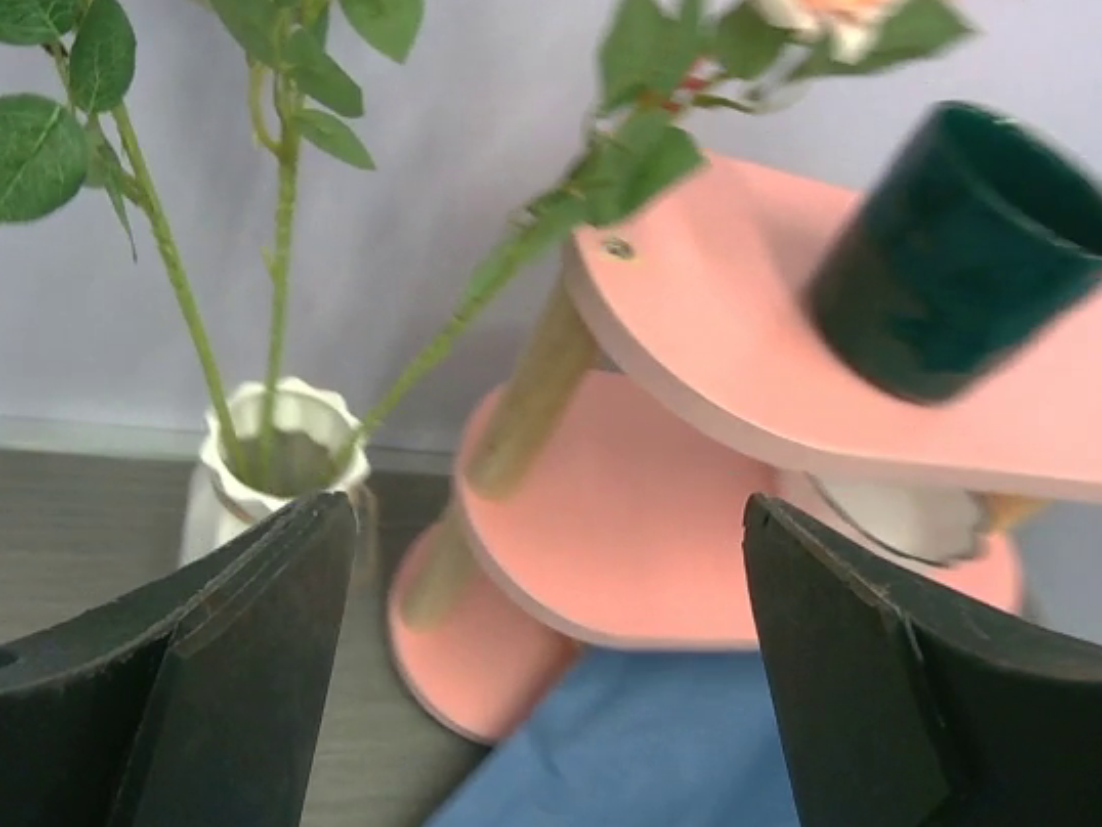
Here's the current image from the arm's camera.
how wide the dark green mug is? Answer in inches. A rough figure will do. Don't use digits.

three inches

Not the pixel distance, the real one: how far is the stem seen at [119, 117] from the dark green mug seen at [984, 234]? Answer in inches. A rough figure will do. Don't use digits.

eleven inches

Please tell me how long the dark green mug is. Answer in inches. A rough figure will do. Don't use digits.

four inches

